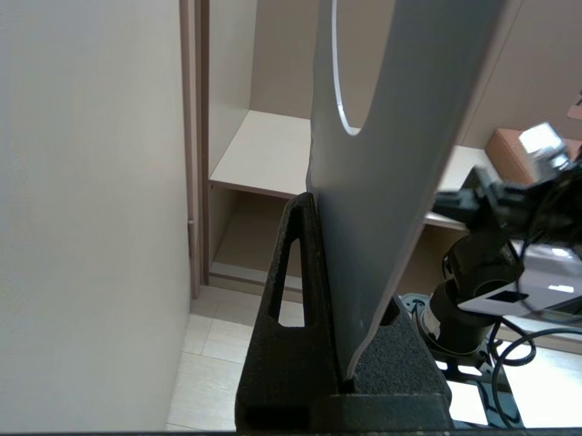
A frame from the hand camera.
**Question:** whats closer to the camera the surface at (581, 238) or the surface at (473, 367)
Answer in a sentence.
**Answer:** Of the surface at (581, 238) and the surface at (473, 367), the camera is closer to the surface at (581, 238).

**Question:** Which one is less deep in the scene, the surface at (469, 380) or the surface at (495, 289)? Answer in a sentence.
**Answer:** Comparing the surface at (469, 380) with the surface at (495, 289), the nearer to the camera is the surface at (495, 289).

**Question:** Tell me how far into the scene the surface at (462, 320) sits, measured from the camera. Answer in a sentence.
**Answer:** The surface at (462, 320) sits 504 mm from the camera.

**Question:** I want to know how far the surface at (199, 398) is from the camera. Answer in a sentence.
**Answer:** In this image, the depth of the surface at (199, 398) is roughly 1003 mm.

**Question:** The surface at (473, 367) is how far from the surface at (471, 395)? Answer in a sentence.
**Answer:** The straight-line distance between the surface at (471, 395) and the surface at (473, 367) is 37 mm.

**Question:** Tell me how far into the scene the surface at (471, 395) sits, measured from the camera. Answer in a sentence.
**Answer:** From the look of it, the surface at (471, 395) is 530 mm from the camera.

**Question:** The surface at (495, 289) from the surface at (462, 320), distance? Answer in a sentence.
**Answer:** Going straight from the surface at (495, 289) to the surface at (462, 320) covers 70 mm.

